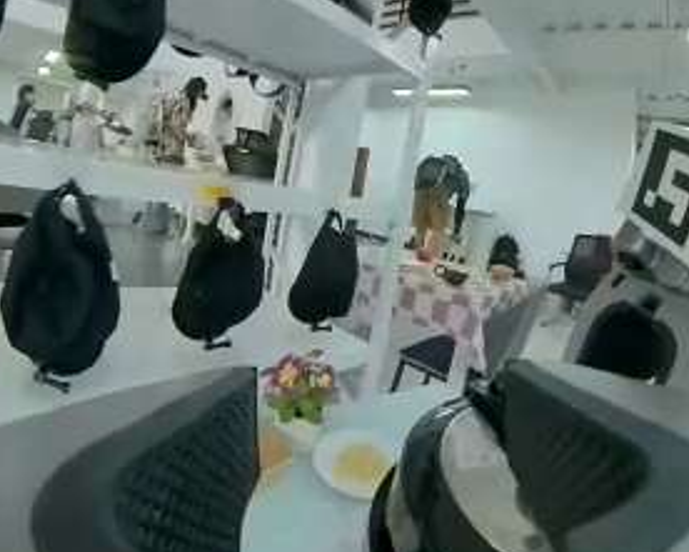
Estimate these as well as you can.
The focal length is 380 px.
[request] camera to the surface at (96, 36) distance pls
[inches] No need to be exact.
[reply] 15 inches
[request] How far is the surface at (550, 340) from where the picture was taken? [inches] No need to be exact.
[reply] 130 inches
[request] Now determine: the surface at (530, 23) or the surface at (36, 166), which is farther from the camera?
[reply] The surface at (530, 23)
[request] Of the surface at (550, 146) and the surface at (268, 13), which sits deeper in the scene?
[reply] The surface at (550, 146)
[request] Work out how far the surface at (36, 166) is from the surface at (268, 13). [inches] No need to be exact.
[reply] 23 inches
